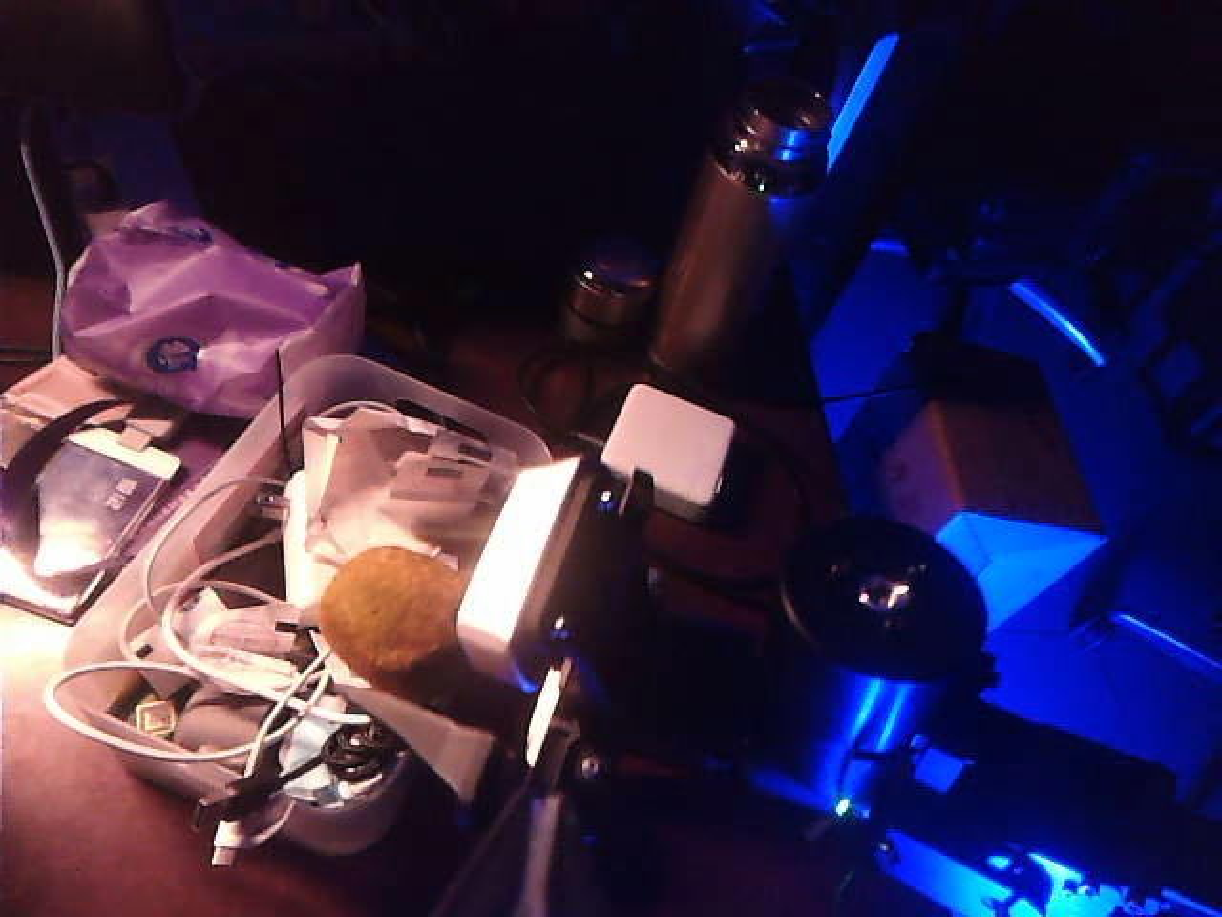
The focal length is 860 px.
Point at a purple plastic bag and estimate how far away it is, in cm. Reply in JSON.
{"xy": [180, 314], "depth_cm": 47.9}
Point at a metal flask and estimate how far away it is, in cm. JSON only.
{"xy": [766, 163], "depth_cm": 50.2}
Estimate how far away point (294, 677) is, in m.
0.405
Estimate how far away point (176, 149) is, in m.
0.622
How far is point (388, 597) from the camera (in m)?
0.363
